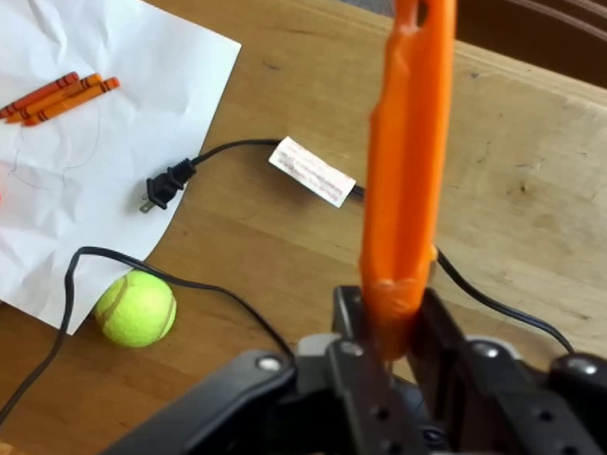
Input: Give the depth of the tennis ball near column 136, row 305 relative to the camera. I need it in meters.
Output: 0.449
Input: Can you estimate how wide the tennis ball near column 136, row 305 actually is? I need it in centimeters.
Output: 6.1
